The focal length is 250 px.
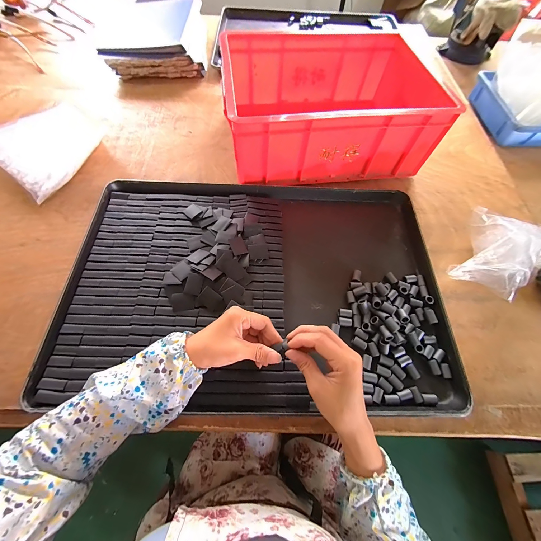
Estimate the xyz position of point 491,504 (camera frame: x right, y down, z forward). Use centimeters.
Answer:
(76.8, 81.2, 86.5)

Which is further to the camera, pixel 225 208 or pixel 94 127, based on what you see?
pixel 94 127

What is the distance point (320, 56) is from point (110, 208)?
1.814ft

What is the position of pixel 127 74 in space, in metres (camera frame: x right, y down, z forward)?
(-0.373, -0.511, 0.649)

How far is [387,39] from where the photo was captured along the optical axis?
0.54 meters

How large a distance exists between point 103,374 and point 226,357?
14.5 centimetres

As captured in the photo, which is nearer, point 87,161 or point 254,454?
point 254,454

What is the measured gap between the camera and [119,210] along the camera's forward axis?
465 mm

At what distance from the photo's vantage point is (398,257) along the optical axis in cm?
45.6

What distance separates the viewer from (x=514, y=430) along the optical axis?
357mm

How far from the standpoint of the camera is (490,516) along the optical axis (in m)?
0.85

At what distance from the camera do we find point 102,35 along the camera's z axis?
787mm

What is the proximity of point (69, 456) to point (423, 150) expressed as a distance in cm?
70.3

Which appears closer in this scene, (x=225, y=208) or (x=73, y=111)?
(x=225, y=208)

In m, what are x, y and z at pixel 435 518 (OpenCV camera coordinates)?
(0.583, 0.877, 0.881)

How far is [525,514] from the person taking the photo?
2.617 feet

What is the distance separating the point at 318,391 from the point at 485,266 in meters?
0.34

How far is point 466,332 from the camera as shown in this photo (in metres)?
0.40

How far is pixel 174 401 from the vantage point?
297 millimetres

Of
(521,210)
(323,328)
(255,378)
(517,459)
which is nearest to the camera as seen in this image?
(323,328)

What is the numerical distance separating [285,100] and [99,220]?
0.51 meters

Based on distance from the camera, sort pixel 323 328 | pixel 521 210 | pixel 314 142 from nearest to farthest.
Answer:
pixel 323 328
pixel 314 142
pixel 521 210

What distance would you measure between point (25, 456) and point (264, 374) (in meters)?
0.26
